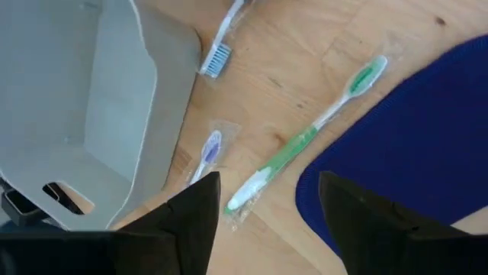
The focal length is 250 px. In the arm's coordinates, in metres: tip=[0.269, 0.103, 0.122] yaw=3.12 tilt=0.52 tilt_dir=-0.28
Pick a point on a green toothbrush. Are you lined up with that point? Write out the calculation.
Green toothbrush: at (305, 141)
Spot straight below the gripper: (322, 135)
Error right in the picture ≈ -0.012 m
Error up in the picture ≈ -0.005 m
Picture right, in the arm's axes = (cos(yaw), sin(yaw)) = (cos(3.12), sin(3.12)) = (-1.000, 0.022)
Picture up, in the arm's axes = (-sin(yaw), cos(yaw)) = (-0.022, -1.000)
Move = error right × picture right + error up × picture up = -0.012 × (-1.000, 0.022) + (-0.005) × (-0.022, -1.000) = (0.012, 0.005) m
Goal = tip + move = (0.269, 0.103) + (0.012, 0.005) = (0.281, 0.108) m
Length of the move = √(0.012² + 0.005²) = 0.013 m
Lined up (within 0.02 m)? 0.013 < 0.02, so yes
